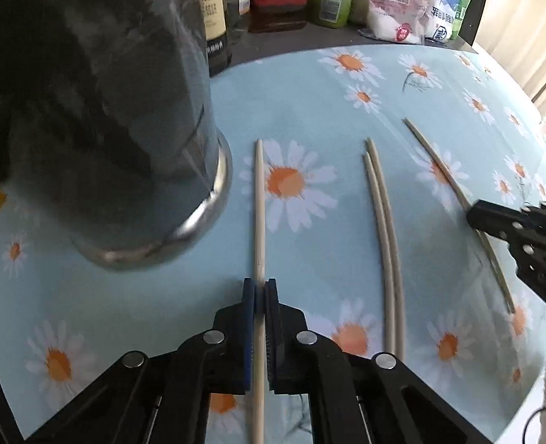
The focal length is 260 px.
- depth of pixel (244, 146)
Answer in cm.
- About 16.1 centimetres
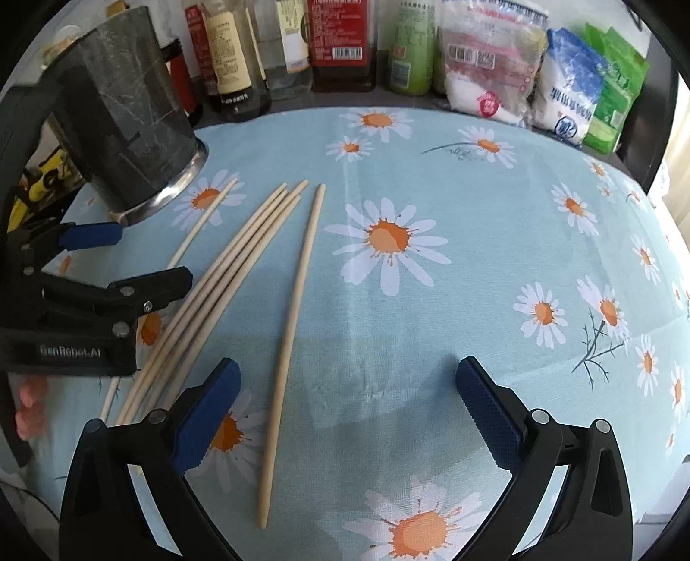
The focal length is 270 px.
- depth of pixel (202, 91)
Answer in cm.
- About 24.0 centimetres
